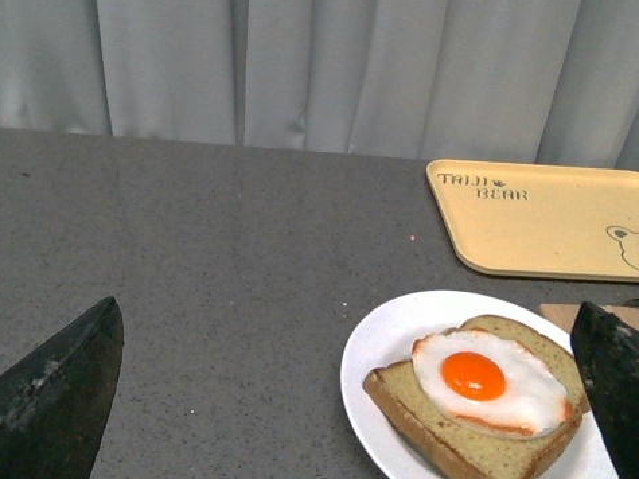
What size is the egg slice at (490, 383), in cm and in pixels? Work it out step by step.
True span: about 10.4 cm
Edges: (412, 358), (570, 409)
Apparent span = sqrt((570 - 412)^2 + (409 - 358)^2) = 166 px
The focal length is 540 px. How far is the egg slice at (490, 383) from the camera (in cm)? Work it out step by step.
Distance from the camera = focal length * true span / apparent span = 540 * 10.4 / 166 = 33.8 cm
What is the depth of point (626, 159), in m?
0.74
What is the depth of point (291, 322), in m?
0.46
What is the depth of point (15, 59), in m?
0.69
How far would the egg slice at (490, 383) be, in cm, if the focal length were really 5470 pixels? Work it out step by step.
Distance from the camera = focal length * true span / apparent span = 5470 * 10.4 / 166 = 342.7 cm
